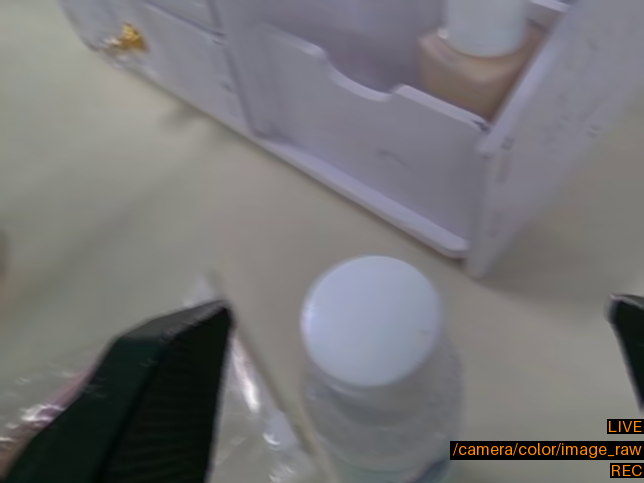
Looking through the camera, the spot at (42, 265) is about 247 millimetres away.
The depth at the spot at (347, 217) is 237 millimetres.
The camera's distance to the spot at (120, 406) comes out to 64 millimetres.
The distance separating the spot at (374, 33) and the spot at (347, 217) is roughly 79 millimetres.
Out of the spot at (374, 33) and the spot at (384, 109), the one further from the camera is the spot at (374, 33).
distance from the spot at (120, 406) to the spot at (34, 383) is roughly 171 millimetres
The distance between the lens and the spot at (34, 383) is 211 millimetres.
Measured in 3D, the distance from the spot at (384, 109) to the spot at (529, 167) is 53 millimetres.
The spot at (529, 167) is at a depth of 188 millimetres.
